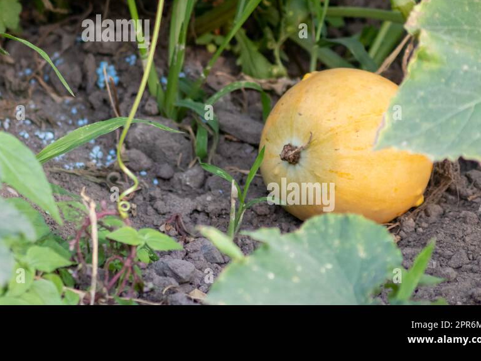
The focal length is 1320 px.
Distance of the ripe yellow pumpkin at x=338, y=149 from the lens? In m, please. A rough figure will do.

approximately 1.5 m

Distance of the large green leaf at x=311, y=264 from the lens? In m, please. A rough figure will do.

approximately 1.2 m

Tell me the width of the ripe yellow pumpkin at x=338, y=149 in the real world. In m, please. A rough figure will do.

approximately 0.2 m

